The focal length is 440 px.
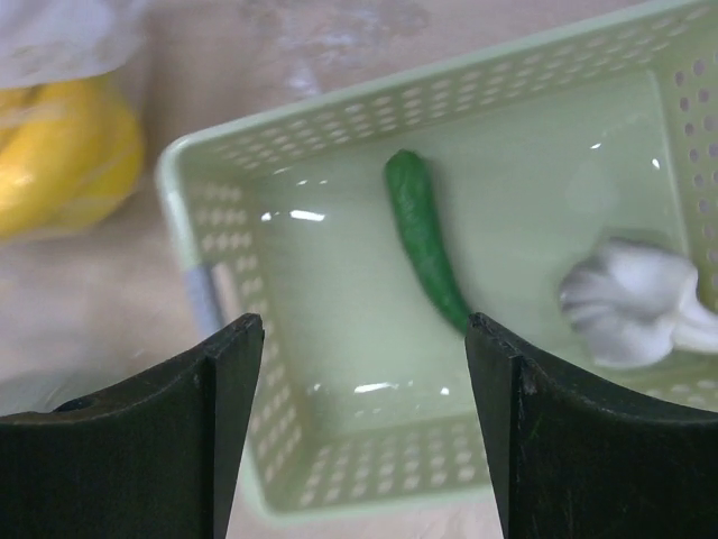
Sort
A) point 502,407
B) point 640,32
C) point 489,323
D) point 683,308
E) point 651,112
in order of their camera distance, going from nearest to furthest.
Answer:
1. point 502,407
2. point 489,323
3. point 640,32
4. point 683,308
5. point 651,112

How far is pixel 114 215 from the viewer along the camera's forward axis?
317 millimetres

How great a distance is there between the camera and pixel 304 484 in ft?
0.853

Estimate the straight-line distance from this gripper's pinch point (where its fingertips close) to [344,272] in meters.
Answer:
0.151

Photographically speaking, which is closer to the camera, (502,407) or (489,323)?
(502,407)

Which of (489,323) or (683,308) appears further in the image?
(683,308)

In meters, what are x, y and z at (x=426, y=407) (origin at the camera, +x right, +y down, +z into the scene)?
(0.041, 0.090, 0.301)

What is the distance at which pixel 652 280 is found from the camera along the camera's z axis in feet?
0.825

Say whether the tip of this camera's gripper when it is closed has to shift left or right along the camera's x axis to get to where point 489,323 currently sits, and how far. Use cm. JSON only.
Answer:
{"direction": "right", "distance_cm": 3.8}

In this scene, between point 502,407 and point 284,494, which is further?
point 284,494

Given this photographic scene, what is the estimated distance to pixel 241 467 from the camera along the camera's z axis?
231 millimetres

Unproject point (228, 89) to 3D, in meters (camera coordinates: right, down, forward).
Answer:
(-0.094, -0.127, 0.298)

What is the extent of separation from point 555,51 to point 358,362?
0.705ft

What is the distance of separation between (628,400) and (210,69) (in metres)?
0.315

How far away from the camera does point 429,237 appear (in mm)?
266

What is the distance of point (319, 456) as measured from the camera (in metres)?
0.292

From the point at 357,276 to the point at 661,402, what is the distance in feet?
0.754

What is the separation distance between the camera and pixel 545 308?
28.5cm

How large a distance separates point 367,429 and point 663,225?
0.232 metres

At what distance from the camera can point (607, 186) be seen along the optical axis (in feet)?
0.893

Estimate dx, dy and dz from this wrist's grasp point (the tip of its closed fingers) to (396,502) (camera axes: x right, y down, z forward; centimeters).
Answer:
(1.7, 10.3, 8.1)

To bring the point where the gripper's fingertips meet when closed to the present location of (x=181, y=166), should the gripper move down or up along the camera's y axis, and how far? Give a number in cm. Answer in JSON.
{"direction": "up", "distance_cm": 7.1}

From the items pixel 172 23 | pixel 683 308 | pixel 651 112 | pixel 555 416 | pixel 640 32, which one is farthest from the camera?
pixel 172 23

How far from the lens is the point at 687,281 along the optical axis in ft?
0.787

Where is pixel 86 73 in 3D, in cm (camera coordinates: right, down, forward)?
(-13.4, -9.7, 20.9)

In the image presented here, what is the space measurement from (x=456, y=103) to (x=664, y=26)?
0.102 m

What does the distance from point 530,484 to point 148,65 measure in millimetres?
340
